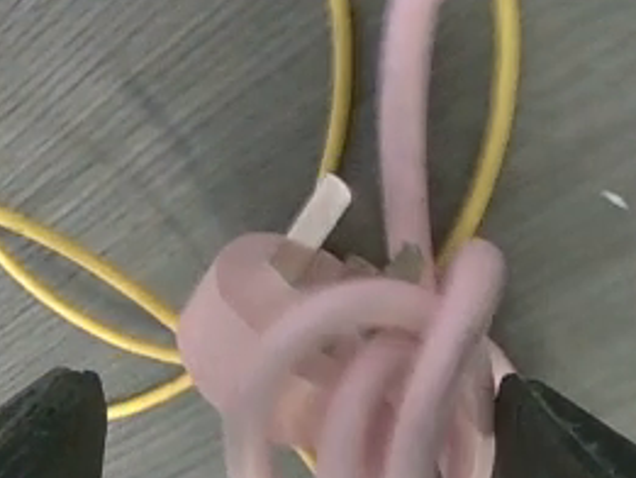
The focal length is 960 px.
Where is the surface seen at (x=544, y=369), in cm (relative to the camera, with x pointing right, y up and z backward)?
(4.1, -2.4, -17.1)

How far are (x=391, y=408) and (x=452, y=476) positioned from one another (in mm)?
19

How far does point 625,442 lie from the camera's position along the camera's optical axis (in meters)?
0.110

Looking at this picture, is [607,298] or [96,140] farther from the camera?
[96,140]

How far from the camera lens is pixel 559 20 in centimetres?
14.9

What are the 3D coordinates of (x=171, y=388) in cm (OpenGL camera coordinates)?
(-3.0, -3.1, -19.8)

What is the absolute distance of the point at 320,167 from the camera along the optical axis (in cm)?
17.0

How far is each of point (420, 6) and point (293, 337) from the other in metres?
0.052

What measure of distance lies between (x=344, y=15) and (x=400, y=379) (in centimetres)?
6.0

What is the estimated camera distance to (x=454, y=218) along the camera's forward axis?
16.7cm

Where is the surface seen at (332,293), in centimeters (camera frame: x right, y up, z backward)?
(0.2, -0.8, -13.9)

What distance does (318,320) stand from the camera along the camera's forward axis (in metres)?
0.138

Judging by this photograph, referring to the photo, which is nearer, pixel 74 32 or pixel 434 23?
pixel 434 23

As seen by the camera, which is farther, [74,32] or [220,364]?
[74,32]

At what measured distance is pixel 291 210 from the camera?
17.6 cm

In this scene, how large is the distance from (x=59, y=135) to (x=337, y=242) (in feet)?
0.192

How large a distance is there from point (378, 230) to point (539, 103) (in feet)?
0.117

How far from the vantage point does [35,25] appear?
7.04 inches

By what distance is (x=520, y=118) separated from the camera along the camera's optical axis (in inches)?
6.17

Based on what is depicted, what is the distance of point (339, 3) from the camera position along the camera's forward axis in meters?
0.157

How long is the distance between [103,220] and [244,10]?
0.053 meters
